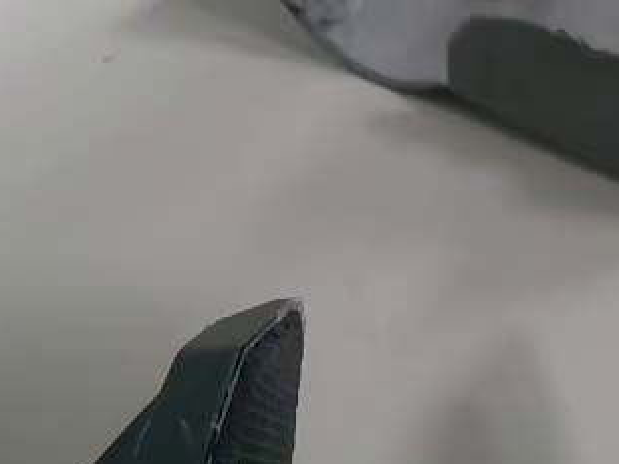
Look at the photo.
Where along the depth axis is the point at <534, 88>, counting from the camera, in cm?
13.8 centimetres.

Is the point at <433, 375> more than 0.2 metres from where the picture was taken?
No.

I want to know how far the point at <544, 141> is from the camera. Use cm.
14.9 centimetres.

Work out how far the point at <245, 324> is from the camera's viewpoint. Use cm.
9.1 centimetres.

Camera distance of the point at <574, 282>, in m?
0.131 metres.

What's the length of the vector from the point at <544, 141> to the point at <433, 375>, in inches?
2.1 inches.

